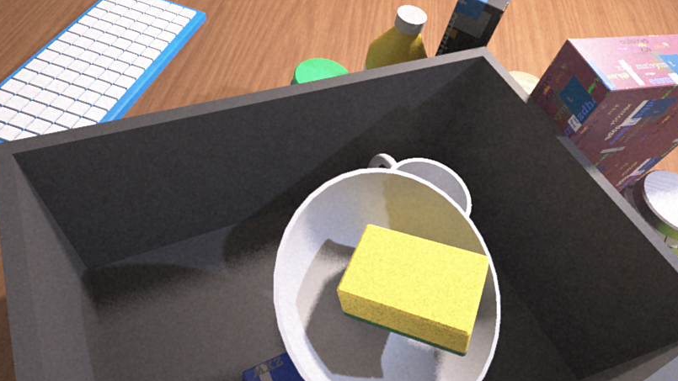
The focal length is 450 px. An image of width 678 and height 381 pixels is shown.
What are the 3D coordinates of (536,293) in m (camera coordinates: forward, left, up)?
(0.448, -0.198, -0.102)

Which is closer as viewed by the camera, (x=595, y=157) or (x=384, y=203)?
(x=384, y=203)

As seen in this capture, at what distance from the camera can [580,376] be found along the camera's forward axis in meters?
0.43

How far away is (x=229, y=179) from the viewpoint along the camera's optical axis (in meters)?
0.40

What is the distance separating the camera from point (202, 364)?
0.39 m

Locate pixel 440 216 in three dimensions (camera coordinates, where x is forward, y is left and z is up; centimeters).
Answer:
(35.7, -8.0, -2.1)

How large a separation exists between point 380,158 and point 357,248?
0.14 meters

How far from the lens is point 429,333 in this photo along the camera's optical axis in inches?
11.50

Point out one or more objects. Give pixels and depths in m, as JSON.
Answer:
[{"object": "sponge", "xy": [413, 288], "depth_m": 0.295}, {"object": "keyboard", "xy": [88, 68], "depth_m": 0.538}, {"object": "bowl", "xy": [353, 342], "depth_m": 0.332}]

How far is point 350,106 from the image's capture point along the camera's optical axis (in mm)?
395

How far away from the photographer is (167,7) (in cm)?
62.8

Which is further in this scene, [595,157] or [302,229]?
[595,157]

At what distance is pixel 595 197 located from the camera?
35.7 cm

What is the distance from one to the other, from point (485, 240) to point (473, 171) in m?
0.08

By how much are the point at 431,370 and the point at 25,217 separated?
0.918 ft

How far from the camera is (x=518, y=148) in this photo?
416 mm

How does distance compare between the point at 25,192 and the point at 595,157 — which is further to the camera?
the point at 595,157

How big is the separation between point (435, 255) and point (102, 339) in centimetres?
28.4
